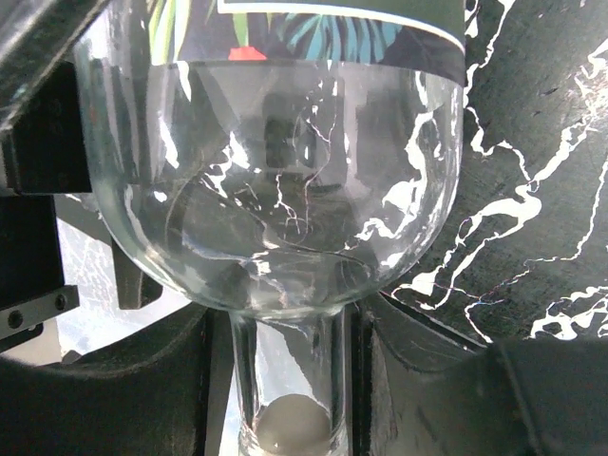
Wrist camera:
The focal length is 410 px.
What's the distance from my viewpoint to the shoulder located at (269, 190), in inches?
Close to 3.2 in.
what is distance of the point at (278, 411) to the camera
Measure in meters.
The camera is 0.114 m from the point at (278, 411).
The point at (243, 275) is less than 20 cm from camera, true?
yes
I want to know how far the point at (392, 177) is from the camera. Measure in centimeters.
Looks like 8.6 cm.
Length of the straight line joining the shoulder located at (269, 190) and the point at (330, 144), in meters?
Best guess: 0.015 m.
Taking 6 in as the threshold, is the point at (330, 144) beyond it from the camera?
no
